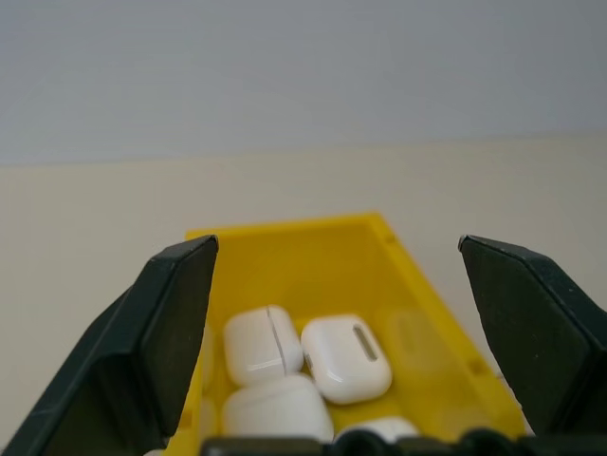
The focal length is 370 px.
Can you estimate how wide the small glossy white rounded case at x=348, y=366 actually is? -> 0.040 m
